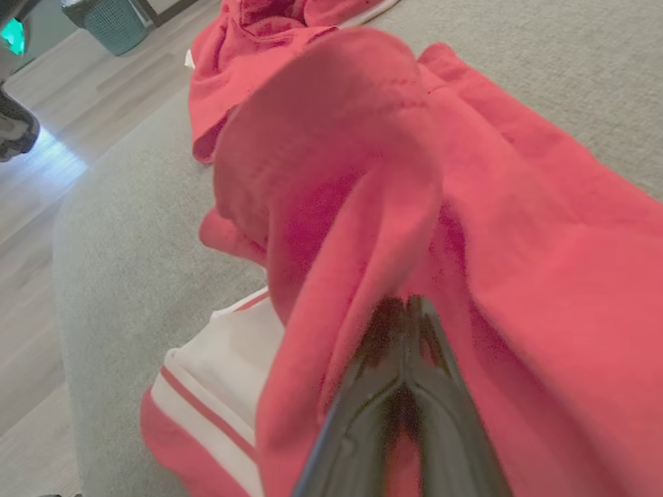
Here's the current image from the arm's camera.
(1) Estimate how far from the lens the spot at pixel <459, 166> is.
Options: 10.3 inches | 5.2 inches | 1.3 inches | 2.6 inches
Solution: 5.2 inches
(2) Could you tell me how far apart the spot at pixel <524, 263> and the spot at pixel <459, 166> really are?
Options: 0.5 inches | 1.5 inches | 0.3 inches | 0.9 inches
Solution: 1.5 inches
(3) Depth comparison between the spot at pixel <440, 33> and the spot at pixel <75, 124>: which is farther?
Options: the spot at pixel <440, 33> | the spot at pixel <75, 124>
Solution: the spot at pixel <75, 124>
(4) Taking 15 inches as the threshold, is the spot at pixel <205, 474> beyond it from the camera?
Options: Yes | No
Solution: No
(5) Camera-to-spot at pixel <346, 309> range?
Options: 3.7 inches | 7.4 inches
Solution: 3.7 inches
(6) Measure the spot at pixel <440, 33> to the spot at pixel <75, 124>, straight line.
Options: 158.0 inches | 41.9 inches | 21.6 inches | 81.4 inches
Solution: 81.4 inches
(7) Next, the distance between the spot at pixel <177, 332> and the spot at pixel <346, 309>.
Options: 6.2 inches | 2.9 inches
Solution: 6.2 inches
